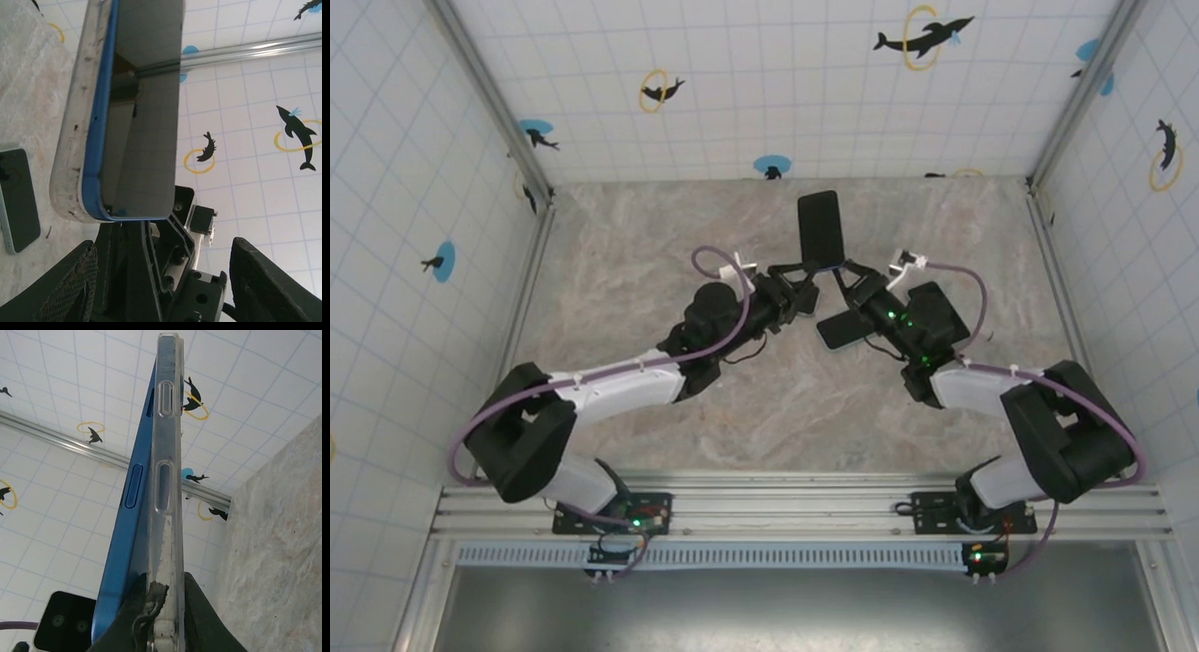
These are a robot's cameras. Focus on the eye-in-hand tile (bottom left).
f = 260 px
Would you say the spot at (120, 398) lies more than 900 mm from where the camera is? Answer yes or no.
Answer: no
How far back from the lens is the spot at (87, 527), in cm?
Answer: Looks like 78.2 cm.
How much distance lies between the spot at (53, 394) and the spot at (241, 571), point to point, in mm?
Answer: Around 655 mm.
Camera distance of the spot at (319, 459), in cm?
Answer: The spot at (319, 459) sits about 44.2 cm away.
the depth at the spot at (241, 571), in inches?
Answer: It's roughly 22.9 in from the lens.
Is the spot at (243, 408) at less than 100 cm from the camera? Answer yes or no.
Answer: yes
